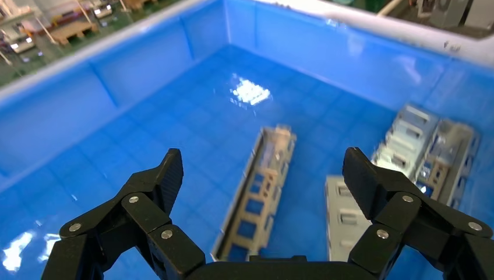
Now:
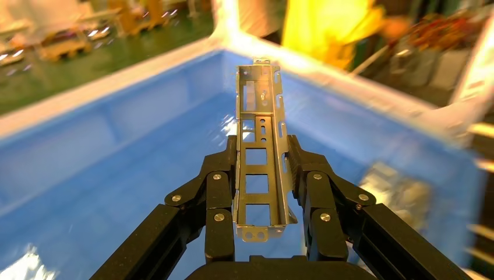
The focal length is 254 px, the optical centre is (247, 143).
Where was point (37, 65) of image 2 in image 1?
[49, 51]
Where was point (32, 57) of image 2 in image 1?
[42, 43]
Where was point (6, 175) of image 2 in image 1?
[0, 147]
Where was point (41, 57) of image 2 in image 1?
[51, 41]
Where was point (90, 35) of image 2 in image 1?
[96, 13]
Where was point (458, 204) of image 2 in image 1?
out of view
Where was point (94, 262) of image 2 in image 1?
hidden
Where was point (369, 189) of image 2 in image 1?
[400, 137]
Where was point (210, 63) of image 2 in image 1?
[209, 13]
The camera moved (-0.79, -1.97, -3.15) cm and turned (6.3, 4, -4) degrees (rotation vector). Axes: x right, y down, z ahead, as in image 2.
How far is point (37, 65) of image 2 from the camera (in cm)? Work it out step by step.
In image 1: (49, 51)
Lens distortion: small
Corrected for the turn = (49, 51) rotated by (-6.3, -4, 4) degrees = (33, 63)
Disparity in x = 33 - 37 = -4 px, too small to triangulate
Estimated depth ≈ 194.8 cm
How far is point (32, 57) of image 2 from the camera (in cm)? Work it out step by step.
In image 1: (42, 43)
Lens distortion: small
Corrected for the turn = (42, 43) rotated by (-6.3, -4, 4) degrees = (27, 54)
Disparity in x = 27 - 32 = -5 px, too small to triangulate
Estimated depth ≈ 204.2 cm
